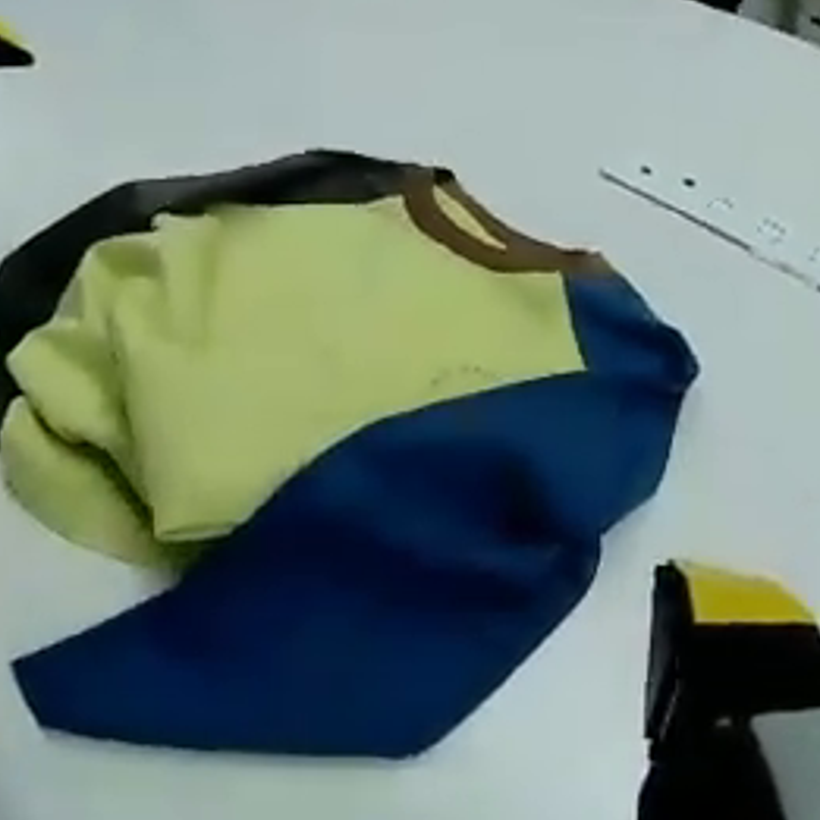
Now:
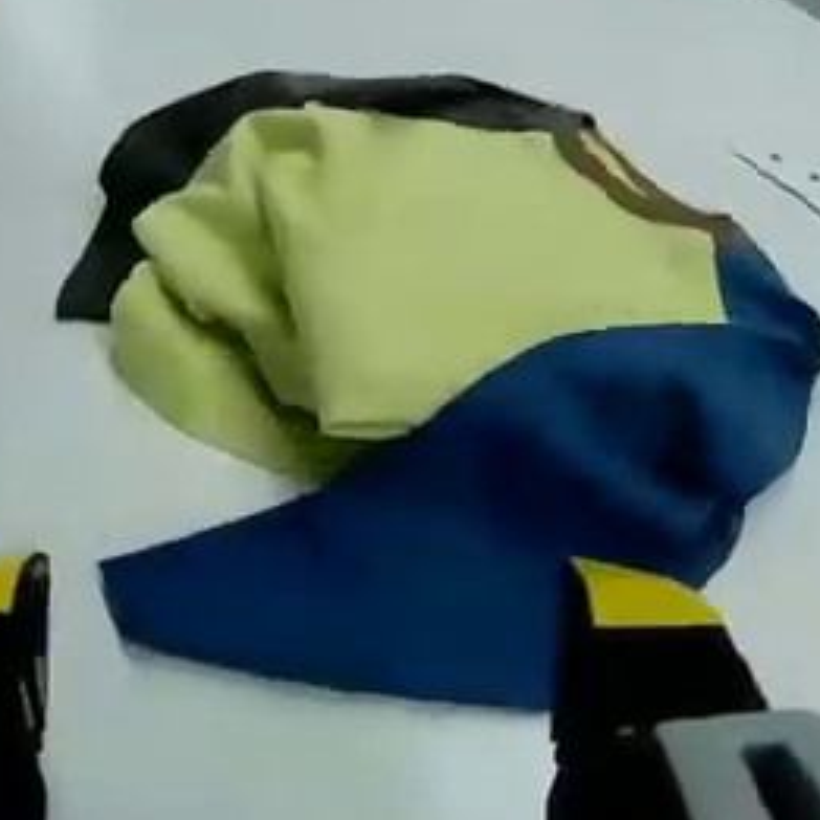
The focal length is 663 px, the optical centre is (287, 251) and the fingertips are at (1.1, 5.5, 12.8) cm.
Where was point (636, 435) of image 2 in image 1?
[473, 497]
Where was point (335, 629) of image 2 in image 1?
[205, 700]
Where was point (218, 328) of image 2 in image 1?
[85, 447]
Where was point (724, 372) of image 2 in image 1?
[568, 420]
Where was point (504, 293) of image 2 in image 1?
[338, 377]
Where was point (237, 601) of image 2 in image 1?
[130, 683]
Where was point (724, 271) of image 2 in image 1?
[578, 311]
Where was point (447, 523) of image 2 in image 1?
[296, 601]
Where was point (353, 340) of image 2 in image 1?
[182, 453]
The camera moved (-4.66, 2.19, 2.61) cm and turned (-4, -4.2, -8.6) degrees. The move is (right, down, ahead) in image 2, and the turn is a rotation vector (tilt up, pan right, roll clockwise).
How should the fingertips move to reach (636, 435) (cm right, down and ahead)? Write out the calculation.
In image 1: (473, 497)
Lens distortion: too large to triangulate
Depth ≈ 18.2 cm
Right of the camera ≈ 10.9 cm
Down from the camera ≈ 5.8 cm
Offset = (right, down, depth) − fingertips = (10.9, 5.8, 18.2) − (1.1, 5.5, 12.8) = (9.8, 0.3, 5.4) cm
Would the fingertips close on that exact spot? no
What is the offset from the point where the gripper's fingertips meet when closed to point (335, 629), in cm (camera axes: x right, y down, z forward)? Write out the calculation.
In image 1: (205, 700)
Lens distortion: too large to triangulate
Depth ≈ 16.1 cm
Right of the camera ≈ 1.3 cm
Down from the camera ≈ 10.4 cm
Offset = (right, down, depth) − fingertips = (1.3, 10.4, 16.1) − (1.1, 5.5, 12.8) = (0.2, 4.9, 3.3) cm
Would the fingertips close on that exact spot? no
